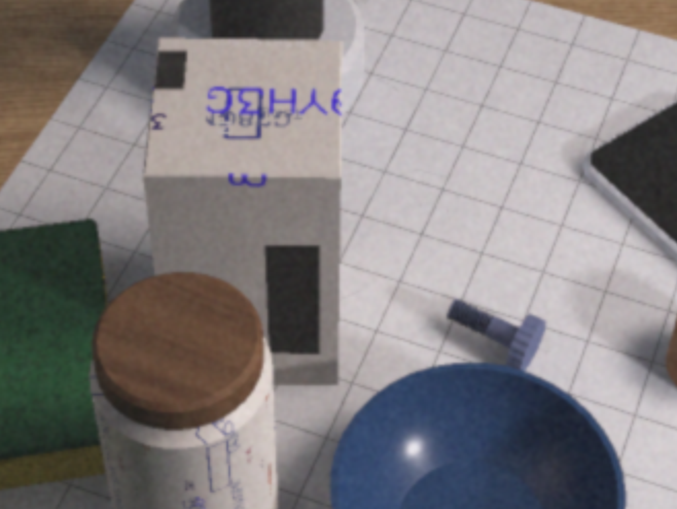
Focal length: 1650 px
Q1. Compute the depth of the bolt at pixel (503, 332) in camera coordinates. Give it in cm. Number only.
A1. 68.8

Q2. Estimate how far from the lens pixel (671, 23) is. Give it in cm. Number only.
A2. 82.7

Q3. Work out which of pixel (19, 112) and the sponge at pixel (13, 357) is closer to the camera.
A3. sponge at pixel (13, 357)

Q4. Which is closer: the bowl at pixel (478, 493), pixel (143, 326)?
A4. pixel (143, 326)

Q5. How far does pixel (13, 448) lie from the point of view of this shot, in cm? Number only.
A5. 63.8

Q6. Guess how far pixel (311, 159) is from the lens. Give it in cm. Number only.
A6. 59.0

